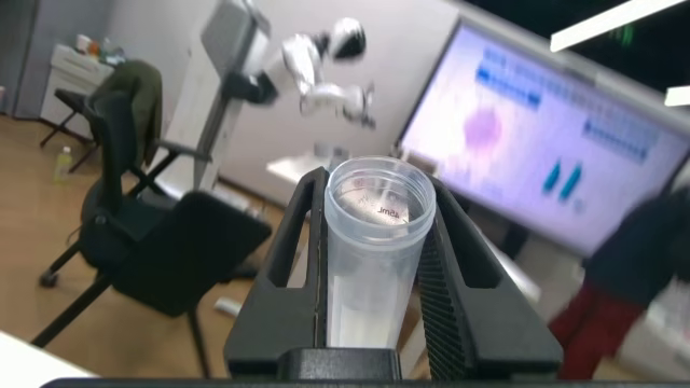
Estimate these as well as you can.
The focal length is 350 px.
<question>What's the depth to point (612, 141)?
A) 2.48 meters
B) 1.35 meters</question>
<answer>A</answer>
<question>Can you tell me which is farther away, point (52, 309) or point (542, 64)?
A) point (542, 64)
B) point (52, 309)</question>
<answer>A</answer>
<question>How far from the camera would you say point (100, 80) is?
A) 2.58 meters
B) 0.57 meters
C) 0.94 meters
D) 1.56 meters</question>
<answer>A</answer>
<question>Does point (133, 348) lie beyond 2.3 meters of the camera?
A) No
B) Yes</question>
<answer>A</answer>
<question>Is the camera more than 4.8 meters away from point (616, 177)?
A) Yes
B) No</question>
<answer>B</answer>
